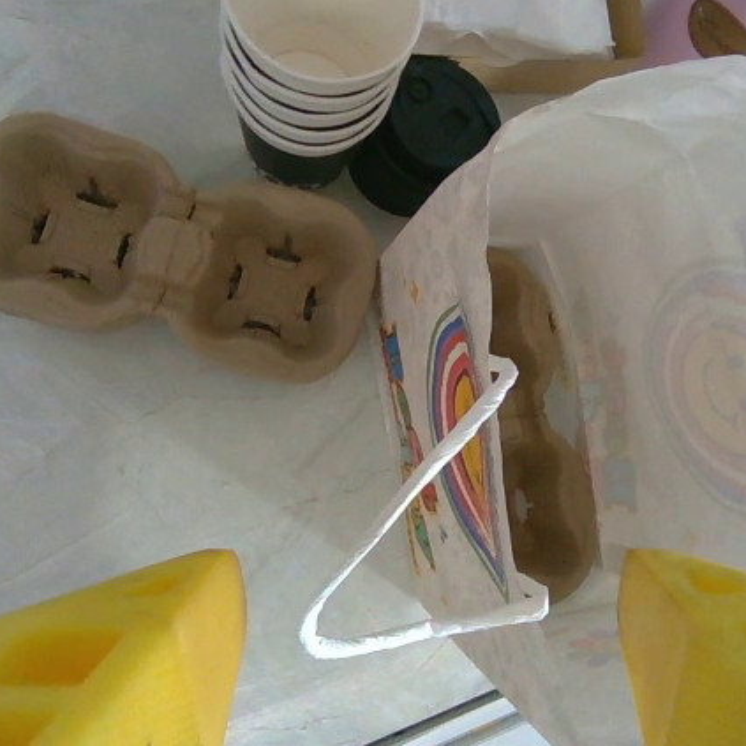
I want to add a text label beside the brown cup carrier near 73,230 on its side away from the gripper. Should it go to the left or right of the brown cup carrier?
left
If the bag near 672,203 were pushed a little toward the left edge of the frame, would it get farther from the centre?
no
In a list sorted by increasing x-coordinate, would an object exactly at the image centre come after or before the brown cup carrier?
after
